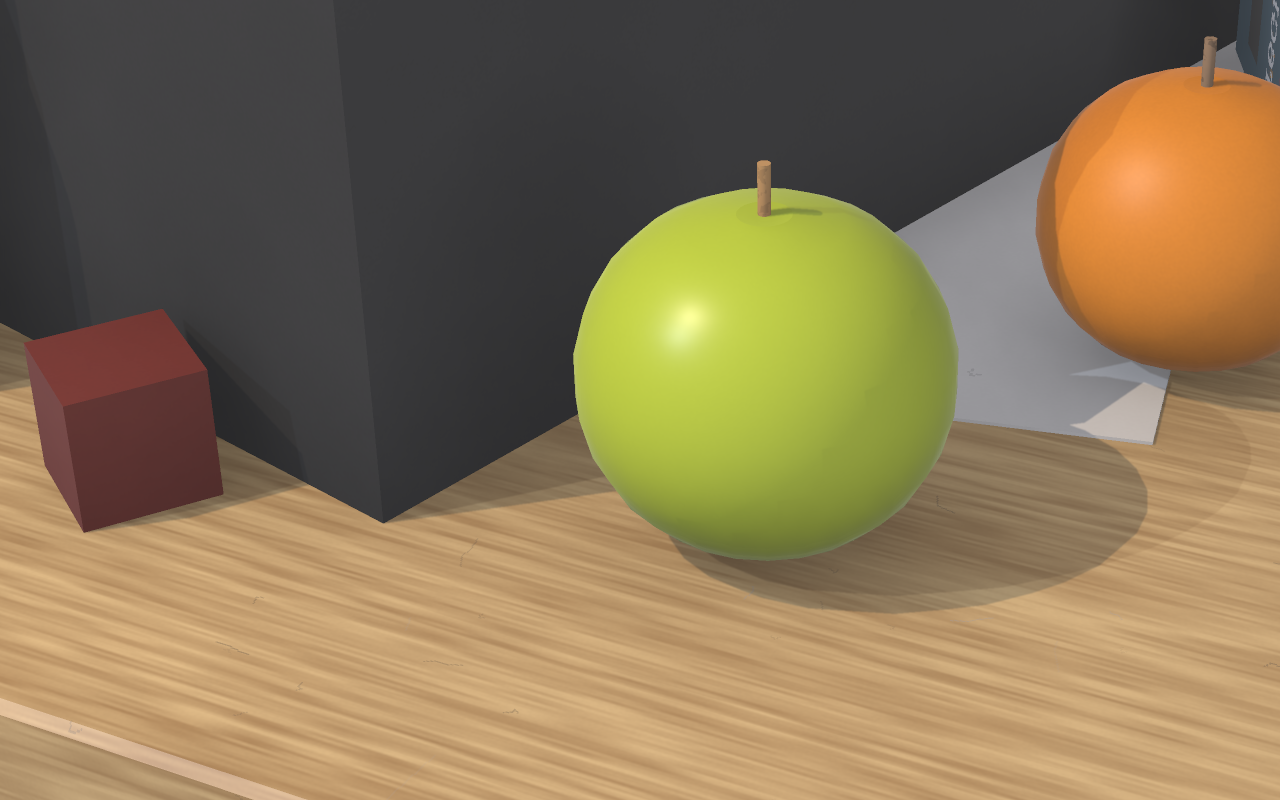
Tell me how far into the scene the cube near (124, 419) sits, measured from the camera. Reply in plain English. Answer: Somewhere near 503 millimetres.
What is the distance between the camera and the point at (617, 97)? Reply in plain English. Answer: 521 millimetres from the camera.
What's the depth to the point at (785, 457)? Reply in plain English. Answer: 457 millimetres from the camera.
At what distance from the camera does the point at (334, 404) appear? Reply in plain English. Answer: Close to 506 millimetres.
